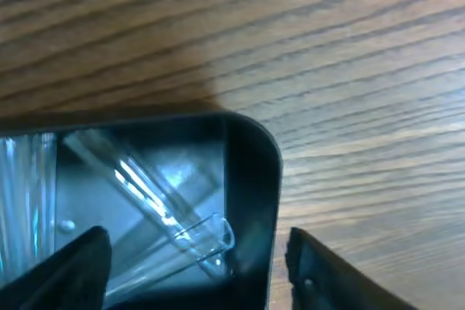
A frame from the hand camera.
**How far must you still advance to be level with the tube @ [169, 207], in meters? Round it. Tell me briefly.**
0.04 metres from the fingertips.

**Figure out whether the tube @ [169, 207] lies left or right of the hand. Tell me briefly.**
Hmm, left.

